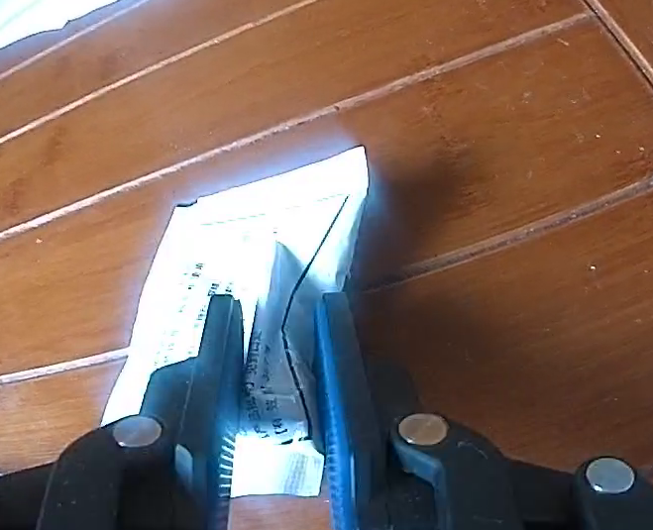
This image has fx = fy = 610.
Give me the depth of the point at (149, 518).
0.072 m
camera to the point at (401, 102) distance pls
0.175 m
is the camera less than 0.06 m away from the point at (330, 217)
no
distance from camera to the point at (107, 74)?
0.247 m
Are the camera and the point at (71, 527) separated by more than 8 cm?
no
